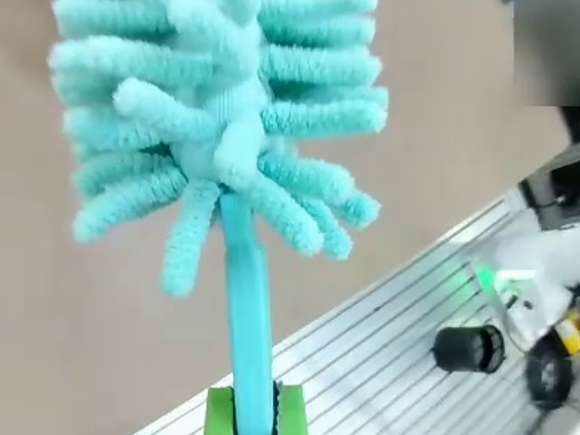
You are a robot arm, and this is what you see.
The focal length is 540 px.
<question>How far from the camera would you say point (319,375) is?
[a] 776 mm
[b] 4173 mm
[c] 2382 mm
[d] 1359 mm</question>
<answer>a</answer>
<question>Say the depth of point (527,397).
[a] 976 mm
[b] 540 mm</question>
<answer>a</answer>
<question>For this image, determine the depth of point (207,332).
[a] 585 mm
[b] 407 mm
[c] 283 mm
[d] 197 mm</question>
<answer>a</answer>
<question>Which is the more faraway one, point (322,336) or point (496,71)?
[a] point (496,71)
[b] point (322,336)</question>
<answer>a</answer>
